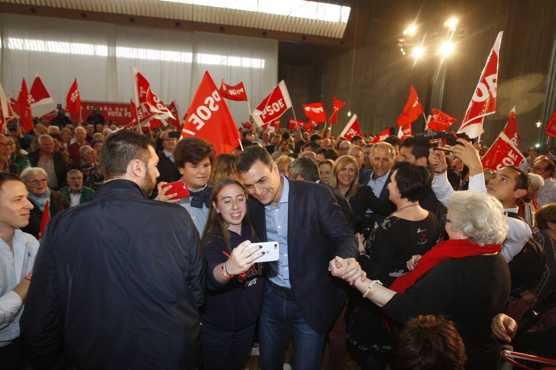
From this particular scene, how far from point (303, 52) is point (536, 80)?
15045mm

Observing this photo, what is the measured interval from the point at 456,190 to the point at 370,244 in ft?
8.62

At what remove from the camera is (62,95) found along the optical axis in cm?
2011

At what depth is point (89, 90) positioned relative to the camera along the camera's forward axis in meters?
20.3

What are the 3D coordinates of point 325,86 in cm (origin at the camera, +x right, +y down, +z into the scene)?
(378, -781, 2612)

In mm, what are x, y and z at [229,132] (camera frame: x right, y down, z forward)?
(-571, -619, 3877)

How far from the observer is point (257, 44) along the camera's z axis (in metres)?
22.4

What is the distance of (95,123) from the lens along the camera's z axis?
49.3 feet

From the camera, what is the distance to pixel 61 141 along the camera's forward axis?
8.73m

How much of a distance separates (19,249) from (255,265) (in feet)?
4.94

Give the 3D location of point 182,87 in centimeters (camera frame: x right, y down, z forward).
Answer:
(-638, -652, 2209)

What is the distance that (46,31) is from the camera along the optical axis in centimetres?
1938

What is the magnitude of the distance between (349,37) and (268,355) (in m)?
22.6

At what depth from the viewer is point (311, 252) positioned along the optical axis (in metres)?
2.23

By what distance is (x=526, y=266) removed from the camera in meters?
2.50

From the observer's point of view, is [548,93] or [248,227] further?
[548,93]

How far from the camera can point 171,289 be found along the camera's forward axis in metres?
1.51

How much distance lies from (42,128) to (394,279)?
968 cm

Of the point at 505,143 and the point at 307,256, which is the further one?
the point at 505,143

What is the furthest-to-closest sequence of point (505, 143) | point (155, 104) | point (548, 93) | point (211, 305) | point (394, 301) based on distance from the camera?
1. point (548, 93)
2. point (155, 104)
3. point (505, 143)
4. point (211, 305)
5. point (394, 301)

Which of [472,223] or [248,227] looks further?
[248,227]

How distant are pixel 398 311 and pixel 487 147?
507 inches

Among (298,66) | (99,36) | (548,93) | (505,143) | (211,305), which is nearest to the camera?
(211,305)
